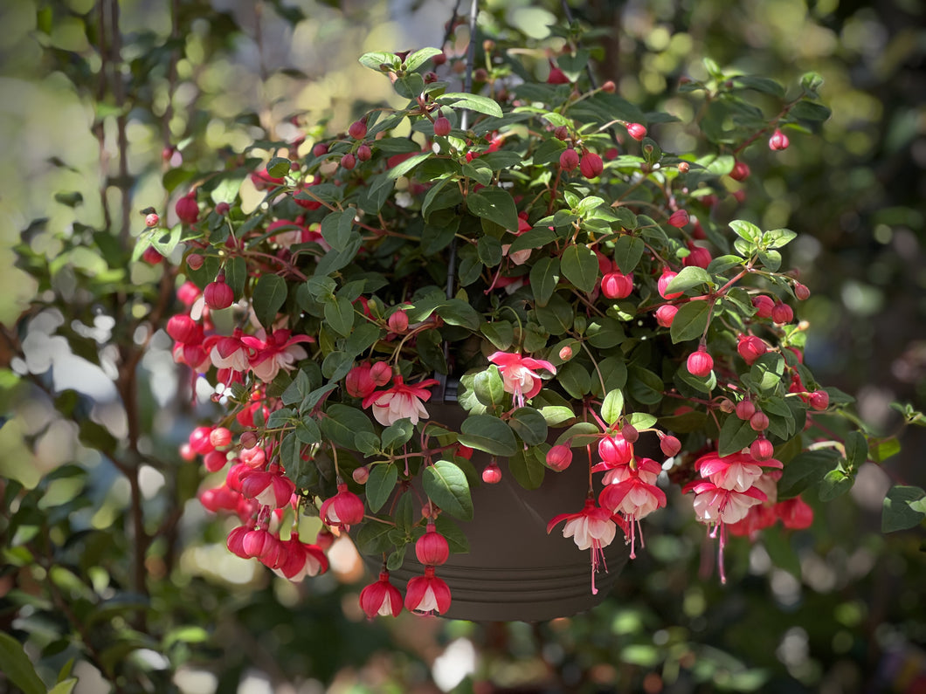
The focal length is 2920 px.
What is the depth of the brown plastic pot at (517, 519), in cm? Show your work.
Opposite edges: (439, 567), (623, 566)
Physical size ~ 12.2 cm
Apparent size = sqrt((623 - 439)**2 + (567 - 566)**2) = 184 px
Distance from the camera = focal length * physical size / apparent size = 2920 * 12.2 / 184 = 193.6 cm
